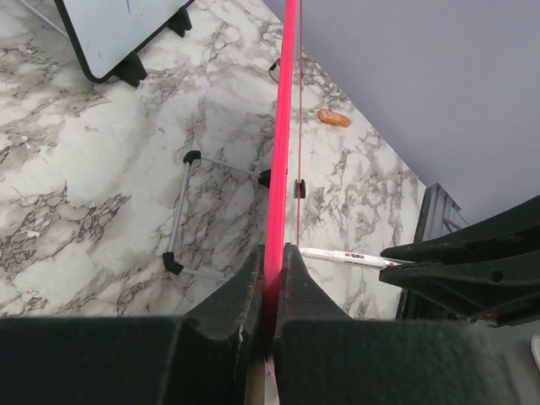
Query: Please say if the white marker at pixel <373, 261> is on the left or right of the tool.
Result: Right
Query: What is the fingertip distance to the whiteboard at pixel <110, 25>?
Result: 36.5 cm
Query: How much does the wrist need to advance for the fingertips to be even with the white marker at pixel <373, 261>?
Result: 6.7 cm
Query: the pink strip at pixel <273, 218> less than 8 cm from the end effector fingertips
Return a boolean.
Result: True
